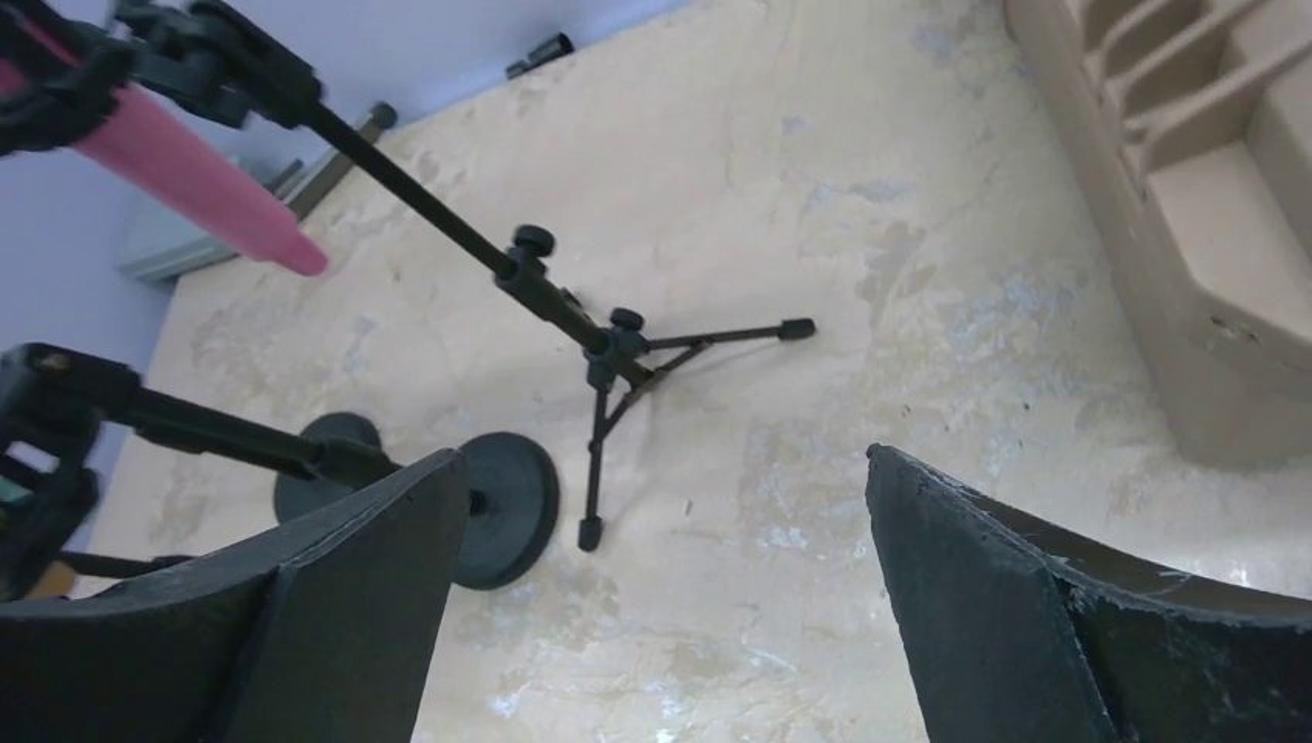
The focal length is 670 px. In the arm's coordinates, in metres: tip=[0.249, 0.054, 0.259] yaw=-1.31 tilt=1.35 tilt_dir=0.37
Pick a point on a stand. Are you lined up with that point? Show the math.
Stand: at (211, 62)
Going straight down, the gripper lands at: (874, 645)
Offset right in the image ≈ -0.112 m
Offset up in the image ≈ 0.128 m
Image right, in the arm's axes = (cos(yaw), sin(yaw)) = (cos(-1.31), sin(-1.31)) = (0.258, -0.966)
Image up, in the arm's axes = (-sin(yaw), cos(yaw)) = (0.966, 0.258)
Move = offset right * image right + offset up * image up = -0.112 * (0.258, -0.966) + 0.128 * (0.966, 0.258) = (0.095, 0.141) m
Target = tip + move = (0.249, 0.054) + (0.095, 0.141) = (0.344, 0.195) m
Distance to move = sqrt(0.095^2 + 0.141^2) = 0.170 m
Lined up (within 0.02 m)? 0.170 >= 0.02, so no
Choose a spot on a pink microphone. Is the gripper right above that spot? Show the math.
Pink microphone: at (143, 146)
Going straight down, the gripper lands at: (874, 645)
Offset right in the image ≈ -0.191 m
Offset up in the image ≈ 0.150 m
Image right, in the arm's axes = (cos(yaw), sin(yaw)) = (cos(-1.31), sin(-1.31)) = (0.258, -0.966)
Image up, in the arm's axes = (-sin(yaw), cos(yaw)) = (0.966, 0.258)
Move = offset right * image right + offset up * image up = -0.191 * (0.258, -0.966) + 0.150 * (0.966, 0.258) = (0.096, 0.223) m
Target = tip + move = (0.249, 0.054) + (0.096, 0.223) = (0.345, 0.277) m
Distance to move = sqrt(0.096^2 + 0.223^2) = 0.243 m
Lined up (within 0.02 m)? 0.243 >= 0.02, so no
